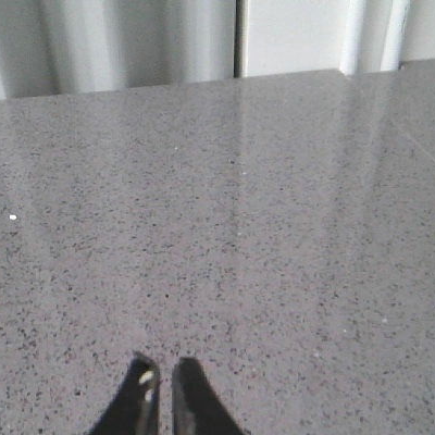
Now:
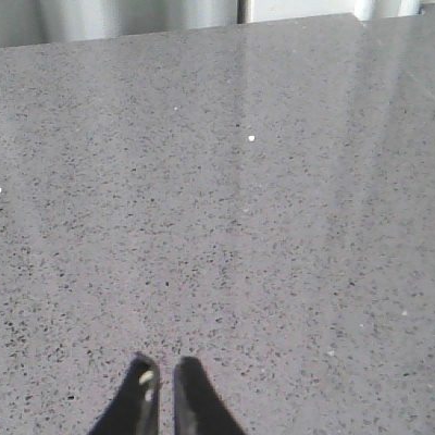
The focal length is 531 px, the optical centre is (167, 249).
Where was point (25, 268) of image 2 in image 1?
[37, 283]
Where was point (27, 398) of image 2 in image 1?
[38, 394]
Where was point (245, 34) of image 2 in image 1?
[240, 86]
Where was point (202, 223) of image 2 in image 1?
[200, 244]
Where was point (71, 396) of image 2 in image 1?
[77, 392]
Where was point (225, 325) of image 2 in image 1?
[220, 331]
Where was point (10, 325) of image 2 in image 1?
[22, 332]
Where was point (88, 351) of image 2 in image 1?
[94, 354]
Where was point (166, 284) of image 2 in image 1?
[166, 296]
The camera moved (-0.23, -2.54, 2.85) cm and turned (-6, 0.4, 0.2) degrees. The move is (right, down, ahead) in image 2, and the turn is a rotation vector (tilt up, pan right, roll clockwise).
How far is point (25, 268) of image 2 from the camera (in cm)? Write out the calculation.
In image 1: (37, 283)
Lens distortion: small
With the camera's turn undone = (37, 283) rotated by (6, -0.4, -0.2) degrees = (33, 228)
Parallax in y = 228 − 268 = -40 px
Pixels from centre = 228 − 249 = -21 px
Depth = (focal length × move down − pixels from centre × move ahead) ÷ parallax = (531 × (-2.54) − (-21) × 2.85) ÷ (-40) = (-1348.74 − (-59.85)) ÷ (-40) = -1288.89 ÷ (-40) = 32.2 cm
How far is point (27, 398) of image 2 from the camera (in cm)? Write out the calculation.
In image 1: (38, 394)
Lens distortion: small
With the camera's turn undone = (38, 394) rotated by (6, -0.4, -0.2) degrees = (37, 336)
Parallax in y = 336 − 398 = -62 px
Pixels from centre = 336 − 249 = 87 px
Depth = (focal length × move down − pixels from centre × move ahead) ÷ parallax = (531 × (-2.54) − 87 × 2.85) ÷ (-62) = (-1348.74 − 247.95) ÷ (-62) = -1596.69 ÷ (-62) = 25.8 cm
